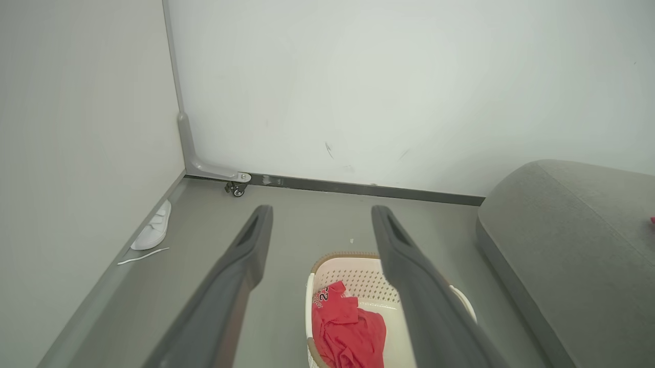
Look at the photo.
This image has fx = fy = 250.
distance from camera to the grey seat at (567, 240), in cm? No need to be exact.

49 centimeters or so.

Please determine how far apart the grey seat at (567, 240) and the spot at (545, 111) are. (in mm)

Approximately 482 millimeters.

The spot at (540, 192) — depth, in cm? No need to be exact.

Looks like 57 centimeters.

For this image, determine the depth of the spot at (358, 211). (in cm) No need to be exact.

That's 86 centimeters.

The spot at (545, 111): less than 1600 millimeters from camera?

Yep.

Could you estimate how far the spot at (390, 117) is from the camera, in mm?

Approximately 770 millimeters.

